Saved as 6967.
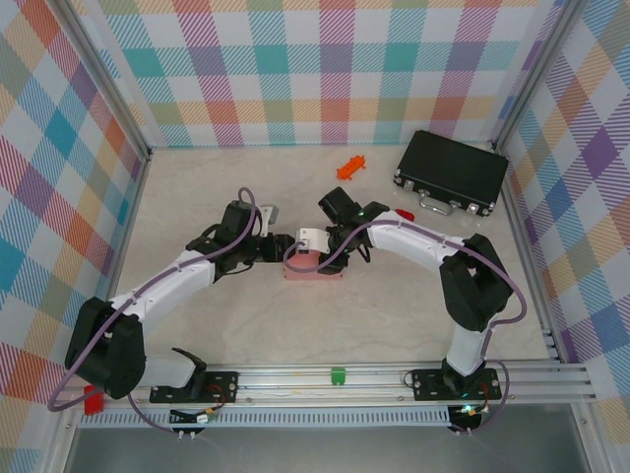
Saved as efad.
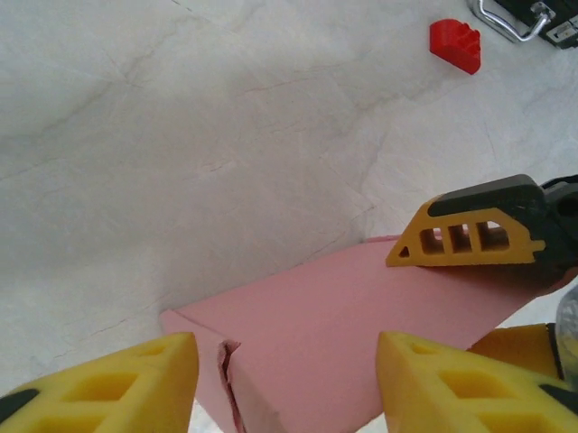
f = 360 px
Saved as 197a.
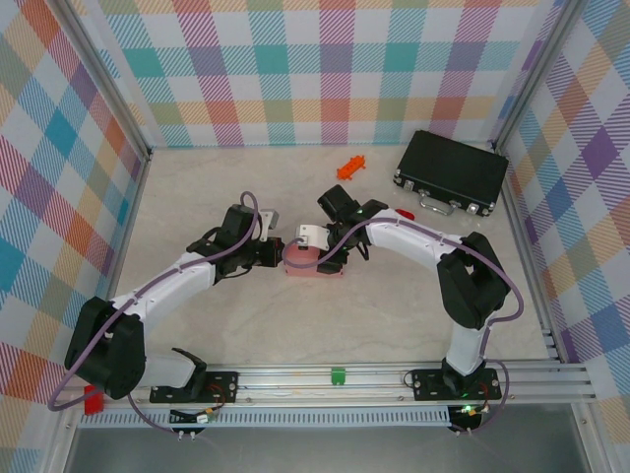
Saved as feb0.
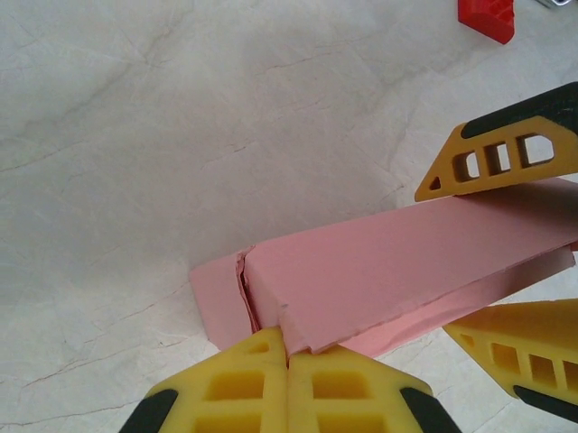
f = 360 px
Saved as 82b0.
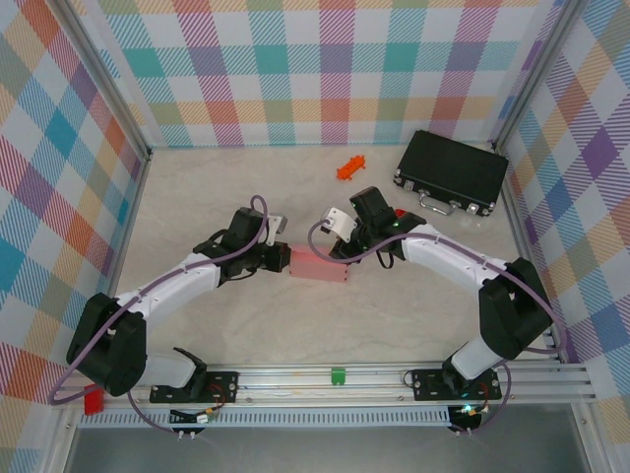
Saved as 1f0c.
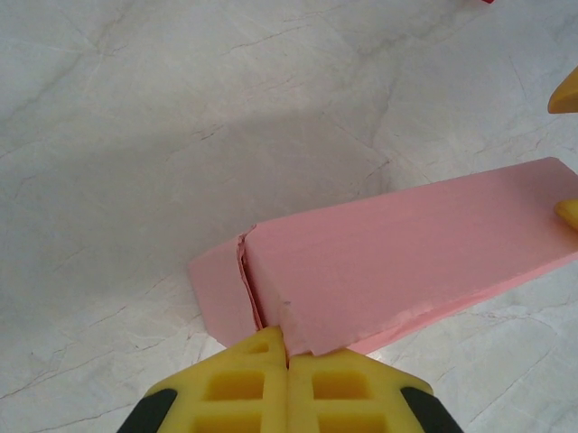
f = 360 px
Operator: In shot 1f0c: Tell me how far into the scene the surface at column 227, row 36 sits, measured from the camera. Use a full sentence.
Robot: From the lens, the surface at column 227, row 36 is about 21.9 centimetres away.
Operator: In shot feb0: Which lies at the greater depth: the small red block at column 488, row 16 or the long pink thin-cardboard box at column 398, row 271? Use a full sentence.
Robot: Given the small red block at column 488, row 16 and the long pink thin-cardboard box at column 398, row 271, the farther one from the lens is the small red block.
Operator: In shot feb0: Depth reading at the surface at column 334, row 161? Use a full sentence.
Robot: The distance from the camera to the surface at column 334, row 161 is 24.3 centimetres.
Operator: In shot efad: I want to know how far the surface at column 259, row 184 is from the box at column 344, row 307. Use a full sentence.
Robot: The vector from the surface at column 259, row 184 to the box at column 344, row 307 has a length of 12.6 centimetres.
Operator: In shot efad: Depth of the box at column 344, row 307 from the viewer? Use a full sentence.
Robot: The box at column 344, row 307 has a depth from the camera of 12.9 centimetres.
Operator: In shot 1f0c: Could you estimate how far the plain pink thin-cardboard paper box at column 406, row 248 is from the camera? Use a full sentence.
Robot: In camera coordinates, the plain pink thin-cardboard paper box at column 406, row 248 has a depth of 10.6 centimetres.
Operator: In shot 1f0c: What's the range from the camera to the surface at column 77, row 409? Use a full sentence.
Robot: The range from the camera to the surface at column 77, row 409 is 15.8 centimetres.
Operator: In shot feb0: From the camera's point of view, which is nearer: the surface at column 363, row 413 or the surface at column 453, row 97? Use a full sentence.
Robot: Between the surface at column 363, row 413 and the surface at column 453, row 97, the one more in the foreground is the surface at column 363, row 413.
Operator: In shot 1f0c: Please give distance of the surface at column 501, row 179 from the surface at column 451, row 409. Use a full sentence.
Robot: The distance of the surface at column 501, row 179 from the surface at column 451, row 409 is about 17.4 centimetres.
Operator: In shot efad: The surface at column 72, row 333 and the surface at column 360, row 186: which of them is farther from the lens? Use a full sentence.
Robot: Of the two, the surface at column 72, row 333 and the surface at column 360, row 186, the farther is the surface at column 360, row 186.
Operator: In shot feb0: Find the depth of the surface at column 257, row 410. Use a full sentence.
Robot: The surface at column 257, row 410 is at a depth of 5.7 centimetres.
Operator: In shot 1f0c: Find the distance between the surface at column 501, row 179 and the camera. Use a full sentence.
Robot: The camera is separated from the surface at column 501, row 179 by 14.0 centimetres.
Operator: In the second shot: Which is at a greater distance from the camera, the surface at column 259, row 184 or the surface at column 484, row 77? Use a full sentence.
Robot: Out of the surface at column 259, row 184 and the surface at column 484, row 77, the one further from the camera is the surface at column 484, row 77.
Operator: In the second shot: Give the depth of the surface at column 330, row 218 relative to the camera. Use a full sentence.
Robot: In camera coordinates, the surface at column 330, row 218 has a depth of 25.8 centimetres.
